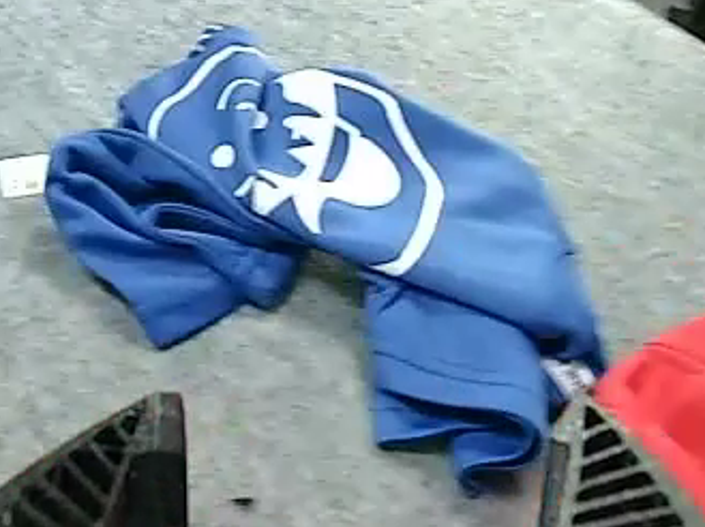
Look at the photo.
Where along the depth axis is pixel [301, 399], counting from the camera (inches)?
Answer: roughly 14.4 in
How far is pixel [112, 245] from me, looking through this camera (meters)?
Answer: roughly 0.377 m
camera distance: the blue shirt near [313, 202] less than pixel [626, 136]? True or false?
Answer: true
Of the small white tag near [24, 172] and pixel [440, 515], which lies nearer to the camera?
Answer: pixel [440, 515]
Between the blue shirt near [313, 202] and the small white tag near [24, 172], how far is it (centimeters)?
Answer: roughly 13.8 cm
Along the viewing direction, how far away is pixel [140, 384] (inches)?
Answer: roughly 14.1 in
